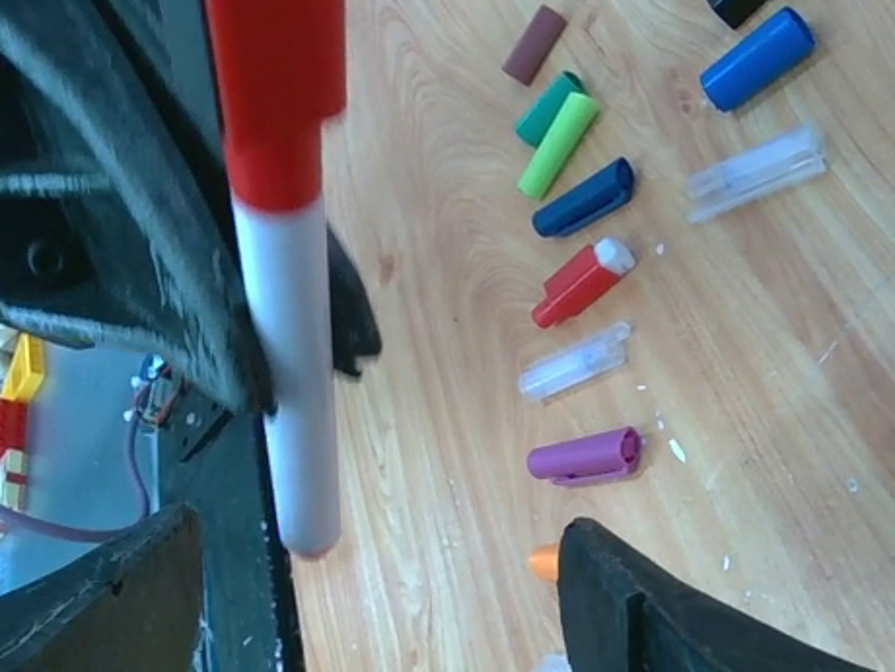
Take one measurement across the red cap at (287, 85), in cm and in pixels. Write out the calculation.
Real size ≈ 1.1 cm
Edge pixels: (220, 88), (345, 84)
Size in the image = sqrt((345 - 220)^2 + (88 - 84)^2) = 125 px
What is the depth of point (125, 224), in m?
0.119
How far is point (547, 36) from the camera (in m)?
0.345
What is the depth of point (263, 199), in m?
0.079
